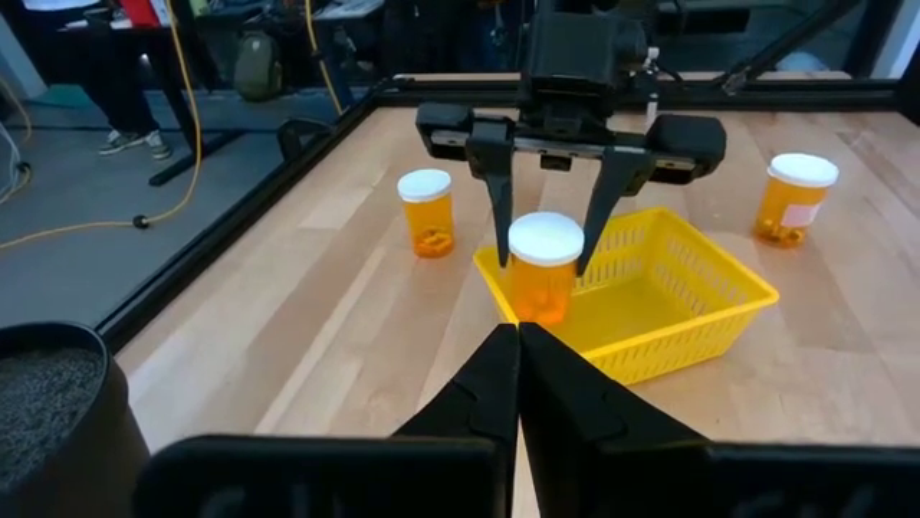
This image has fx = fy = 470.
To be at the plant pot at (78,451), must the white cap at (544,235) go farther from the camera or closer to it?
closer
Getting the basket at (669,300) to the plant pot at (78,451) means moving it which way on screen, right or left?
left
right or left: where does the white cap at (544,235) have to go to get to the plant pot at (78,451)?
left
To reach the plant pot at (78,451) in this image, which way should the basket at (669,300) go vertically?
down
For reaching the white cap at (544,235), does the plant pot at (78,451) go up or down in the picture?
up
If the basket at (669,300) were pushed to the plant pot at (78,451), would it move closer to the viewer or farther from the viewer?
closer
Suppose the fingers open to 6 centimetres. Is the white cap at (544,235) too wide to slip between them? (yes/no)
no
